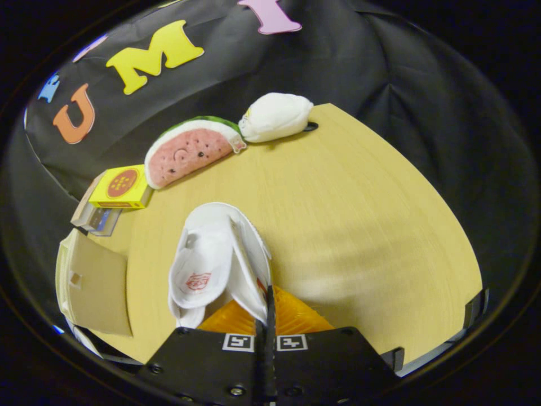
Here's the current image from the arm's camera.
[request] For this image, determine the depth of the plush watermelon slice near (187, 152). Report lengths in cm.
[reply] 41.4
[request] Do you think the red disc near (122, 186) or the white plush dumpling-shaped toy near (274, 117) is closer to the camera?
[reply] white plush dumpling-shaped toy
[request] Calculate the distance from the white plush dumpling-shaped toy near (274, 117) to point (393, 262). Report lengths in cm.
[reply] 40.7
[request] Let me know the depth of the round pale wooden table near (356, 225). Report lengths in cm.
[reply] 25.6
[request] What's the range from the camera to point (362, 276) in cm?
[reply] 20.4
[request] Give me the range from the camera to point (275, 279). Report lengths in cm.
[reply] 23.8
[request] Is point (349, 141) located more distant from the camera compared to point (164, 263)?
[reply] Yes
